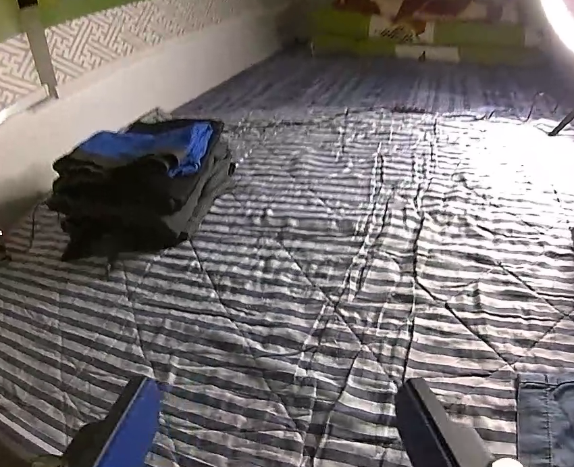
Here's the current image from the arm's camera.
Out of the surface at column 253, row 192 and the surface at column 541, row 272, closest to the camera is the surface at column 541, row 272.
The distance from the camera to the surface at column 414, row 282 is 45 centimeters.
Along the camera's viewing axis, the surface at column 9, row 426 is 34 centimeters out.
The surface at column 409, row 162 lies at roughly 69 centimeters from the camera.
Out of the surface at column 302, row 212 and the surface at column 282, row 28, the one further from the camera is the surface at column 282, row 28.
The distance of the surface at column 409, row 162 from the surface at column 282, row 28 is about 135 centimeters.
